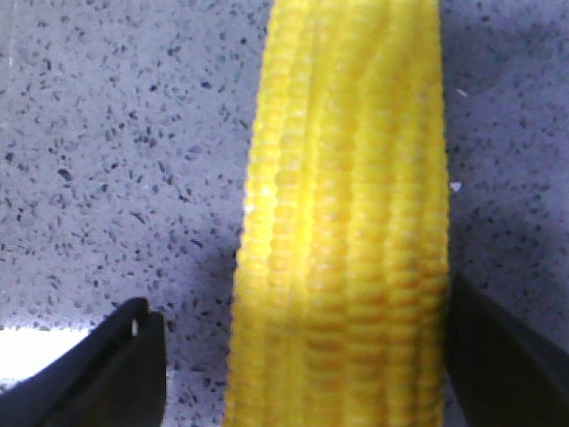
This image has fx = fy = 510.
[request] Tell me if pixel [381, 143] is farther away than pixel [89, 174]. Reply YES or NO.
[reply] NO
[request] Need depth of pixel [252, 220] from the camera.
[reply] Around 116 mm
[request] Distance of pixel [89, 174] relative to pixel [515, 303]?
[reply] Around 131 mm
